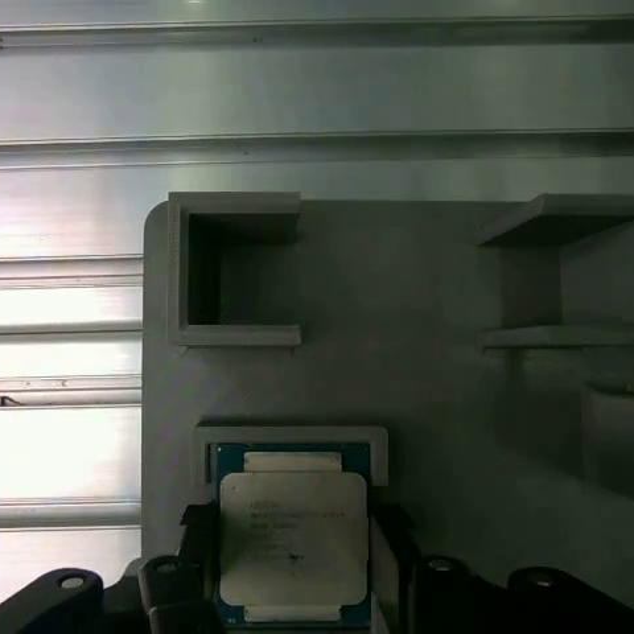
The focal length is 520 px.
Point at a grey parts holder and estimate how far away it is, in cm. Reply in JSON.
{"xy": [587, 274], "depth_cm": 15.4}
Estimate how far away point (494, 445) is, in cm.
16.6
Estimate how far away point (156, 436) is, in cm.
16.6
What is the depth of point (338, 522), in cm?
15.0
